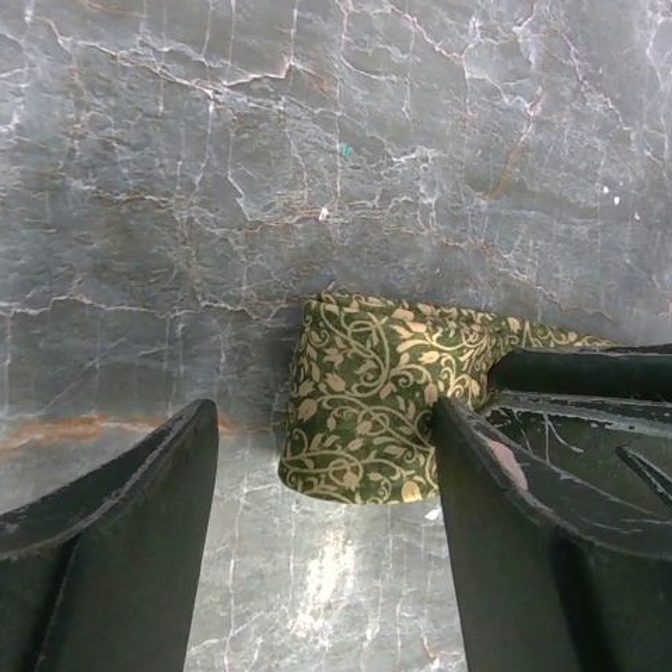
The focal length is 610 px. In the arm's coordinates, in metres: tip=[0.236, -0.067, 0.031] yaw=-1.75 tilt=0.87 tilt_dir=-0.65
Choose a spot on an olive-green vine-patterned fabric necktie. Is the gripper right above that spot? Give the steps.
Olive-green vine-patterned fabric necktie: pixel (389, 353)
Where the gripper would land: (323, 413)
Offset right in the image ≈ 0.015 m
Offset up in the image ≈ 0.015 m
Image right, in the arm's axes = (cos(yaw), sin(yaw)) = (cos(-1.75), sin(-1.75)) = (-0.178, -0.984)
Image up, in the arm's axes = (-sin(yaw), cos(yaw)) = (0.984, -0.178)
Move = offset right × image right + offset up × image up = 0.015 × (-0.178, -0.984) + 0.015 × (0.984, -0.178) = (0.012, -0.017) m
New position = tip + move = (0.236, -0.067) + (0.012, -0.017) = (0.248, -0.084) m
Length of the move = √(0.012² + (-0.017)²) = 0.021 m
Lined up (within 0.02 m)? 0.021 ≥ 0.02, so no
